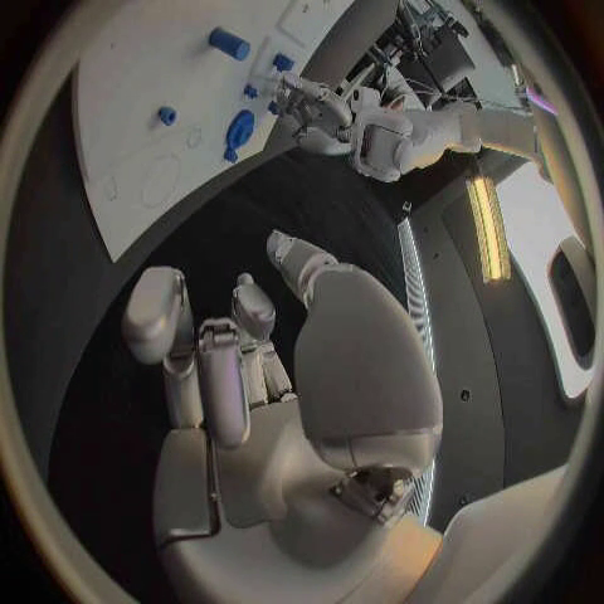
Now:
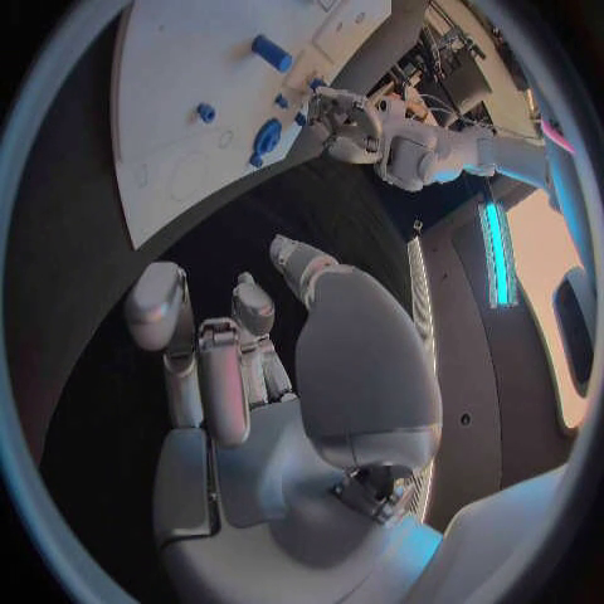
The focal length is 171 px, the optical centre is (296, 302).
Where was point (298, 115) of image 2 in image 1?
[272, 104]
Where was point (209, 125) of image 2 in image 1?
[173, 127]
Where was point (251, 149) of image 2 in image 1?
[223, 144]
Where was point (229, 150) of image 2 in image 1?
[200, 149]
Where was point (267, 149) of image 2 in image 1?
[241, 142]
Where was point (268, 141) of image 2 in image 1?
[241, 134]
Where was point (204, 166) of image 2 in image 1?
[175, 169]
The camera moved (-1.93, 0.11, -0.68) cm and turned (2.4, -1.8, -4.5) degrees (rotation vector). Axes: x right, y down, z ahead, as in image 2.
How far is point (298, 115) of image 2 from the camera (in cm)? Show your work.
Same point in image 1: (272, 104)
Lens distortion: too large to triangulate
Estimated depth: about 26.5 cm
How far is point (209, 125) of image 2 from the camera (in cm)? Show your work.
Same point in image 1: (173, 127)
Lens distortion: too large to triangulate
Estimated depth: about 14.0 cm
